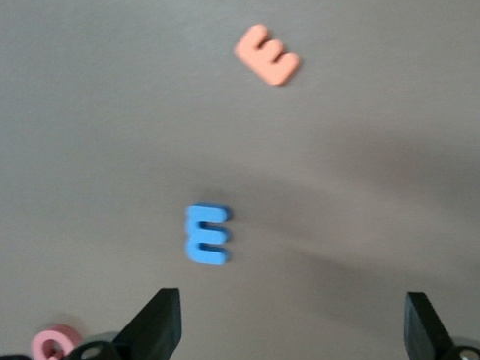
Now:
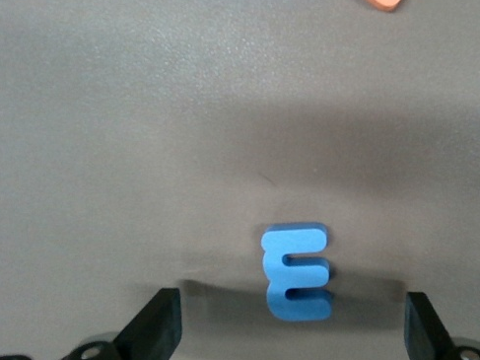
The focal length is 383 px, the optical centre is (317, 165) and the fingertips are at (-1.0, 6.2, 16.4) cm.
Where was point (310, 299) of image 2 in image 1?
[212, 251]
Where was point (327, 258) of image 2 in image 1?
[227, 227]
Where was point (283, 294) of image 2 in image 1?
[195, 245]
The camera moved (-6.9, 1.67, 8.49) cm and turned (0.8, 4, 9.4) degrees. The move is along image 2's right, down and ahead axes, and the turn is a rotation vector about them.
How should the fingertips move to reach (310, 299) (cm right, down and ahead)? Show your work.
In image 1: (212, 251)
Lens distortion: small
With the camera's turn undone = (212, 251) rotated by (-0.8, -4, -9.4) degrees = (199, 277)
Parallax in x = 199 - 310 = -111 px
Pixels from centre = 199 - 317 = -118 px
Depth = (focal length * move right - pixels from centre * move ahead) / parallax = (383 * (-6.9) - (-118) * 8.49) / (-111) = (-2642.7 - (-1001.82)) / (-111) = -1640.88 / (-111) = 14.8 cm
Right of the camera = (x - centre x) * depth / focal length = (310 - 317) * 14.8 / 383 = -0.3 cm
Down from the camera = (y - centre y) * depth / focal length = (299 - 165) * 14.8 / 383 = 5.2 cm
Offset = (right, down, depth) - fingertips = (-0.3, 5.2, 14.8) - (-1.0, 6.2, 16.4) = (0.7, -1.0, -1.6) cm
Between the fingers? maybe
